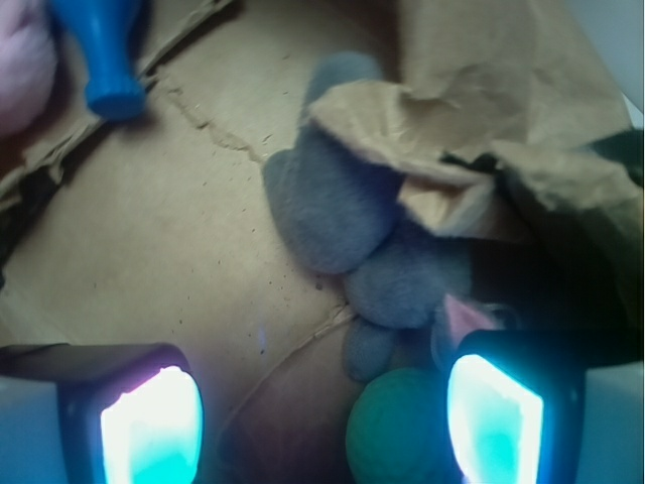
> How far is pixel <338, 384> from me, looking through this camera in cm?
11.2 cm.
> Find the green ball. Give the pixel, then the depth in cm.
<398, 429>, 8.6 cm
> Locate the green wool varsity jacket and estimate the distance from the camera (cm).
Not visible.
